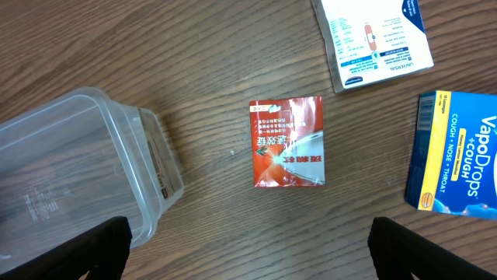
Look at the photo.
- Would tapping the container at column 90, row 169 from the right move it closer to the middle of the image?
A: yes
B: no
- B: no
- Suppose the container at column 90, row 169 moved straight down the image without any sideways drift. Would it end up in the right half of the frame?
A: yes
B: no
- B: no
